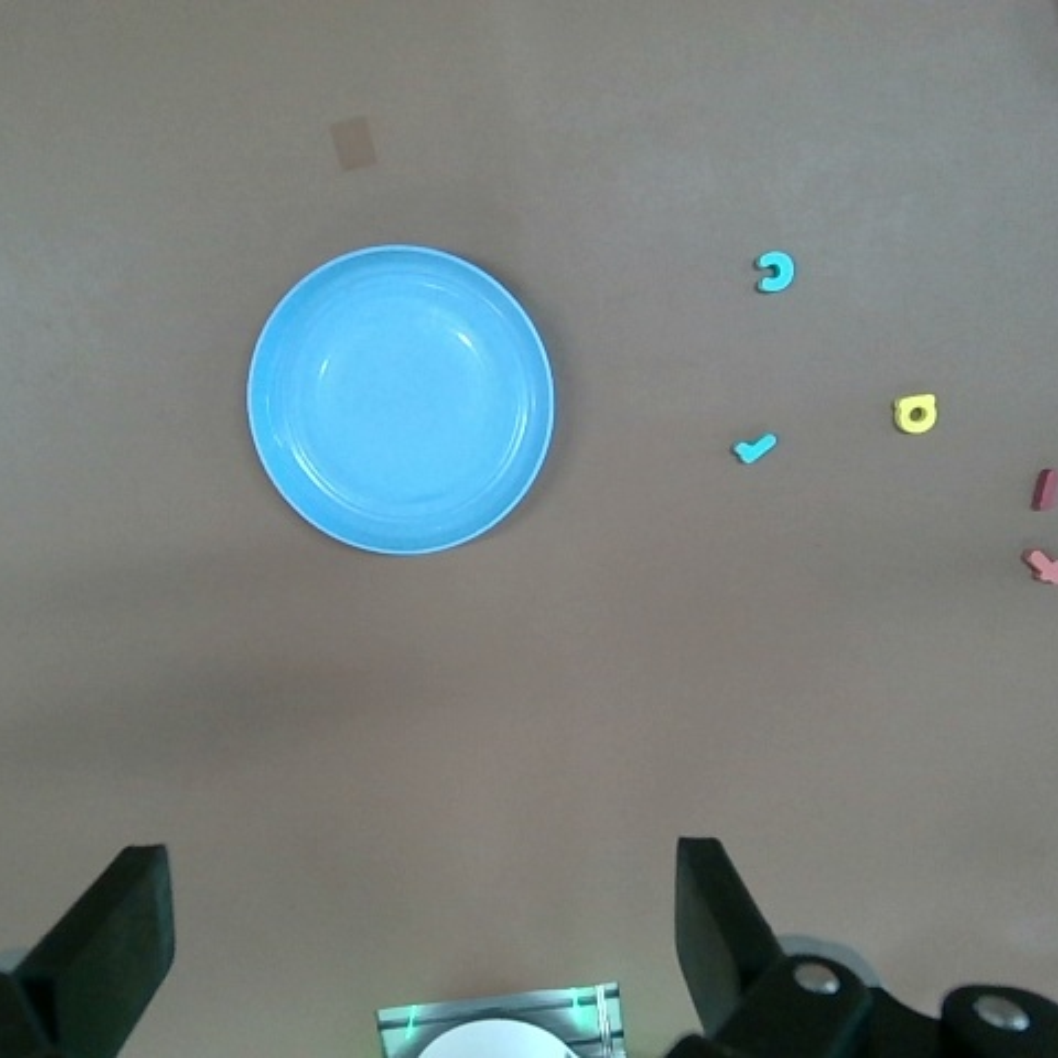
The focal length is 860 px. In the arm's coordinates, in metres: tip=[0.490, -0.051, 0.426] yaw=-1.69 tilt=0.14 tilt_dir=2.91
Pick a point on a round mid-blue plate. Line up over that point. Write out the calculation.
Round mid-blue plate: pixel (400, 391)
Going straight down, the gripper lands at: (476, 485)
Error right in the image ≈ -0.049 m
Error up in the image ≈ 0.065 m
Image right, in the arm's axes = (cos(yaw), sin(yaw)) = (cos(-1.69), sin(-1.69)) = (-0.119, -0.993)
Image up, in the arm's axes = (-sin(yaw), cos(yaw)) = (0.993, -0.119)
Move = error right · image right + error up · image up = -0.049 · (-0.119, -0.993) + 0.065 · (0.993, -0.119) = (0.070, 0.041) m
Target = tip + move = (0.490, -0.051) + (0.070, 0.041) = (0.560, -0.010) m
Distance to move = √(0.070² + 0.041²) = 0.081 m
Already lined up (within 0.02 m)? 0.081 ≥ 0.02, so no
